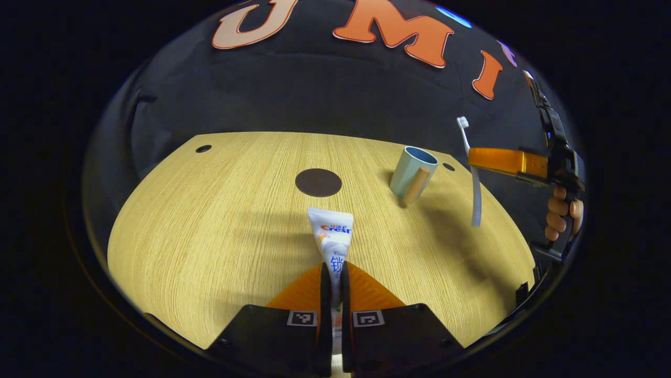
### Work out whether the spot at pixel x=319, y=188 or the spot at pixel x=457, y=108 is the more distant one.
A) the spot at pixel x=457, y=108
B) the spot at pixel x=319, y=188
A) the spot at pixel x=457, y=108

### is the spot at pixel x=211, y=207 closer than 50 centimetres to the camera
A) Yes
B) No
A) Yes

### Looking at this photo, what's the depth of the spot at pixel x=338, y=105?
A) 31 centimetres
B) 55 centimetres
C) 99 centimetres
B) 55 centimetres

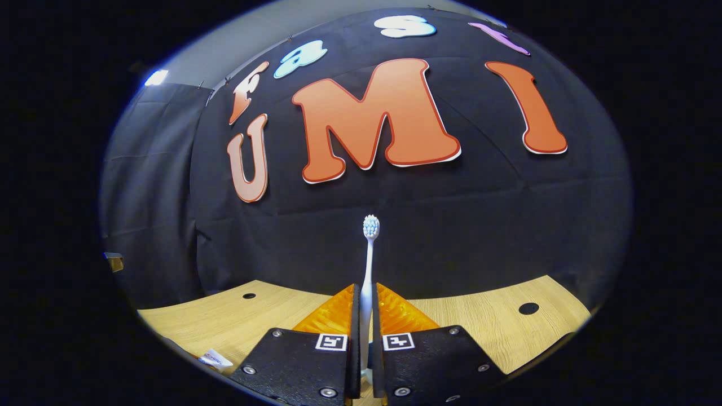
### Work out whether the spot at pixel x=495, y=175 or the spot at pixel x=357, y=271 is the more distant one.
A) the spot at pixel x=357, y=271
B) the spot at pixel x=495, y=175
A) the spot at pixel x=357, y=271

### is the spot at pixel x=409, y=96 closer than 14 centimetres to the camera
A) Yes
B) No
B) No

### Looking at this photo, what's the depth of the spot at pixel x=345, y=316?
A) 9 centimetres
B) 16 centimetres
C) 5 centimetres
A) 9 centimetres

